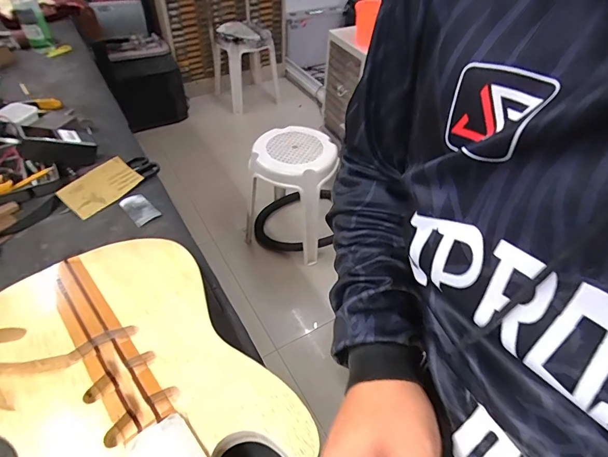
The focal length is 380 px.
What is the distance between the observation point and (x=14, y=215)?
2.276 feet

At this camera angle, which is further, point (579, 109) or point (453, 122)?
point (453, 122)

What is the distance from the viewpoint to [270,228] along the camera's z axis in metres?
1.64

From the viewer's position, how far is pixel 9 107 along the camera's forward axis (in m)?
0.83

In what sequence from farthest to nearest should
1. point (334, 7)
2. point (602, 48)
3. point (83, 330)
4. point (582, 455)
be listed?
point (334, 7) → point (83, 330) → point (582, 455) → point (602, 48)

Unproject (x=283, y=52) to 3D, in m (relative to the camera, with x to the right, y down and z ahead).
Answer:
(-0.128, -1.103, 2.375)

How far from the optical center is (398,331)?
0.29m

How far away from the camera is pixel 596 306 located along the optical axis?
16.8 cm

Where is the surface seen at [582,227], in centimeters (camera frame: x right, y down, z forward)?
(11.7, -0.1, 16.0)

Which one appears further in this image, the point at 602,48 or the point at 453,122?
the point at 453,122

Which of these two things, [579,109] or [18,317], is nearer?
[579,109]

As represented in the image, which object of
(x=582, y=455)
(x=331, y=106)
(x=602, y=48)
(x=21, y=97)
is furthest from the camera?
(x=331, y=106)

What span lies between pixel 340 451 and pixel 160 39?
219.9 centimetres

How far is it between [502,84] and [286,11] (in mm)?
2422

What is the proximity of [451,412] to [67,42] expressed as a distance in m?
1.43

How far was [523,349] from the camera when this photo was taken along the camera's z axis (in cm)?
19.9

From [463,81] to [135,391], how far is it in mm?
461

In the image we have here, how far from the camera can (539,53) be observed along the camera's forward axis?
16.7cm

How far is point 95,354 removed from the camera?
49.0cm

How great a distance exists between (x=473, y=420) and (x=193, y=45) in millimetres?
2293

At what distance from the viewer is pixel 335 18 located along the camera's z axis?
8.548 ft

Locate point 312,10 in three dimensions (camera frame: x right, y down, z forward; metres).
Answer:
(0.056, -1.418, 2.472)

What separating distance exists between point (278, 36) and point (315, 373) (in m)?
1.91
